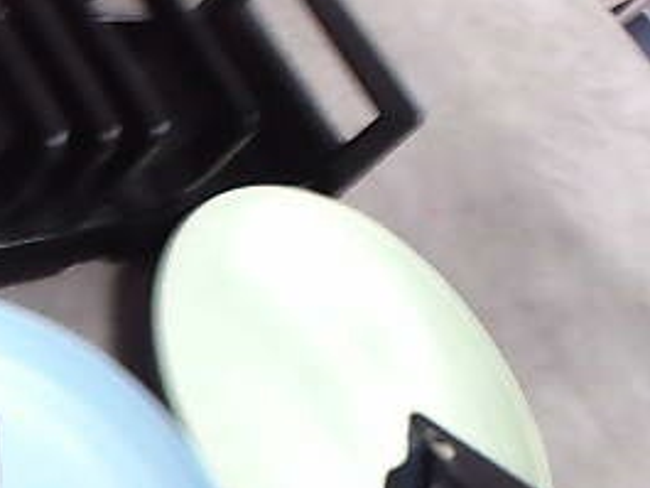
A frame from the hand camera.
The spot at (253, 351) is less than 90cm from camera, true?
yep
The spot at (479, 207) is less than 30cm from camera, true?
nope
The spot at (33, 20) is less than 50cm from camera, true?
yep
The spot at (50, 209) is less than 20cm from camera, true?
nope
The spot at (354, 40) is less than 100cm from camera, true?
yep
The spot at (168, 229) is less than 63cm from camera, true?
yep
